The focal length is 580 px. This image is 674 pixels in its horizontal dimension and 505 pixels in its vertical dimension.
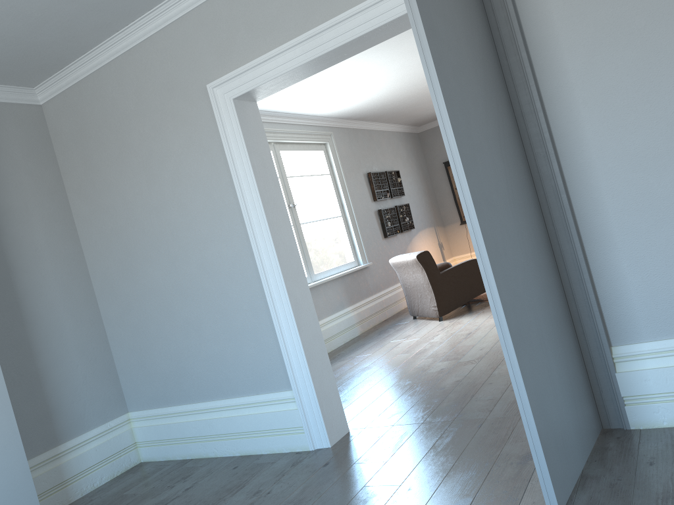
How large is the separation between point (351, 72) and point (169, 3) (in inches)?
106

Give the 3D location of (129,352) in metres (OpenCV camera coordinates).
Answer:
(-1.45, 0.73, 4.10)

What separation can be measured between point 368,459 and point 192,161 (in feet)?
6.58

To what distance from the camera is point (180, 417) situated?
391 cm

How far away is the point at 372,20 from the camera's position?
2842 millimetres

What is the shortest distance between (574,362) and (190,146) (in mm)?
2445

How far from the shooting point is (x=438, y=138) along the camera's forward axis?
10215mm

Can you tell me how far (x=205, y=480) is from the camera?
3.38m

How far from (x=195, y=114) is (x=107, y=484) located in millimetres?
2471

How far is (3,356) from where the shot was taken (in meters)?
3.56

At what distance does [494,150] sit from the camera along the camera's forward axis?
7.49 feet

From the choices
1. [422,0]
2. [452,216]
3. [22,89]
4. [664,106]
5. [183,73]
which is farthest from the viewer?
[452,216]

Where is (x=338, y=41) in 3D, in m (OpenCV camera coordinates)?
(0.01, -1.05, 2.95)

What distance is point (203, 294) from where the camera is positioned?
367 centimetres

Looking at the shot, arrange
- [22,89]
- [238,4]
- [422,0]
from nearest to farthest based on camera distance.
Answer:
[422,0] → [238,4] → [22,89]

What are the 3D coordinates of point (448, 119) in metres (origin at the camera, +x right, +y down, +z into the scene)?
(0.38, -0.44, 2.00)

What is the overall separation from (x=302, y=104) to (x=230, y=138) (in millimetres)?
3355

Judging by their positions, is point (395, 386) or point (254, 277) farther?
point (395, 386)

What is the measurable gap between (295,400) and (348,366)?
205 centimetres

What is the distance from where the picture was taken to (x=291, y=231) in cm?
351

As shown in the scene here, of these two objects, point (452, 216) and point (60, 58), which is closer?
point (60, 58)

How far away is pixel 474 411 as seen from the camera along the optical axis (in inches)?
128

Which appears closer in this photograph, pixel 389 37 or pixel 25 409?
pixel 389 37
